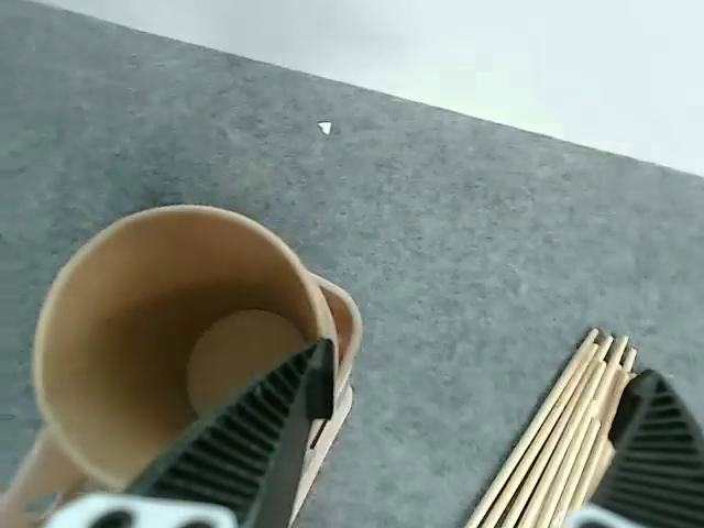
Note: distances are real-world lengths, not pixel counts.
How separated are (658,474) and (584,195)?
14.08 inches

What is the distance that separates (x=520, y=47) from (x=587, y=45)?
0.046 m

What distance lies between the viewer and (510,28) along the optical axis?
0.362 m

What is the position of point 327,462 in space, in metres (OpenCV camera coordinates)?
(-0.022, 0.122, 0.306)

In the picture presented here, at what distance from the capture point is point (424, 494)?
0.300 m

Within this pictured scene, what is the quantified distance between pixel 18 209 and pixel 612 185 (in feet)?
1.537

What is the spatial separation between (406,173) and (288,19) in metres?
0.154

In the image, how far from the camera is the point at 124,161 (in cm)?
40.1

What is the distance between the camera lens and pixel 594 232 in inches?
15.24

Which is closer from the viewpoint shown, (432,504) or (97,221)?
(432,504)

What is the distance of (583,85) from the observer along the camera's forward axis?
38.7cm

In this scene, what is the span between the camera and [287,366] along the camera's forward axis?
0.115 metres

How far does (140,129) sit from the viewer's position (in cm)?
41.5

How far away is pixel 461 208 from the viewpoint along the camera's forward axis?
393 millimetres

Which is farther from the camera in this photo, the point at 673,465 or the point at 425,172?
the point at 425,172

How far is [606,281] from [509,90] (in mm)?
170

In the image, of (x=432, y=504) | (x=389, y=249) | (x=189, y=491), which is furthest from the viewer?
(x=389, y=249)

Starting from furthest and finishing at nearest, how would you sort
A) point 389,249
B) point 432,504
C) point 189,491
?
point 389,249
point 432,504
point 189,491

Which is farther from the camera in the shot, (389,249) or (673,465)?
(389,249)

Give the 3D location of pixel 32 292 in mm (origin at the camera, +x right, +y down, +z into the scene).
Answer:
(-233, 19, 351)

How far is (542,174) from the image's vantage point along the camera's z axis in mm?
411

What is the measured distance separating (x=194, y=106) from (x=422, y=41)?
199 mm

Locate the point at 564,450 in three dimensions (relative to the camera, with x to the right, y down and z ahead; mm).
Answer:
(126, 115, 310)
